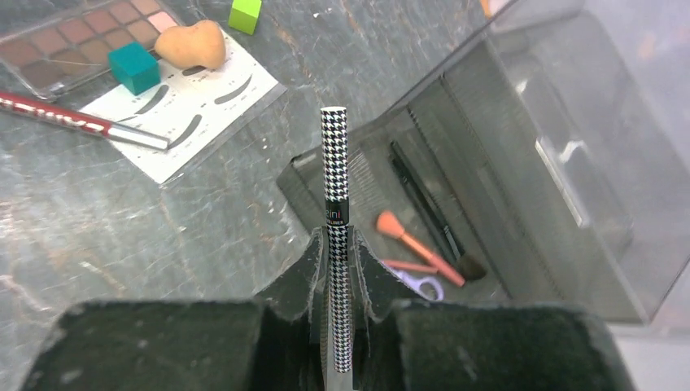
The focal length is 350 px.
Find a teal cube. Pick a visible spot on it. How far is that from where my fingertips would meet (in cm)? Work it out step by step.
Where the fingertips would meet: at (339, 236), depth ~ 15.0 cm
Teal cube: at (133, 61), depth ~ 26.9 cm
Forward = object depth - fingertip depth = 26.9 - 15.0 = 11.9 cm
Right of the fingertips ~ -16.0 cm
Down from the fingertips ~ -12.1 cm
Distance = sqrt(forward**2 + right**2 + down**2) = sqrt(11.9**2 + (-16.0)**2 + (-12.1)**2) = 23.3 cm
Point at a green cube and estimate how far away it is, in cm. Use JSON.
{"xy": [240, 20], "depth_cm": 34.0}
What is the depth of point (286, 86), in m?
0.36
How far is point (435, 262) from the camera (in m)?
0.36
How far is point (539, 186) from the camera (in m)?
0.27
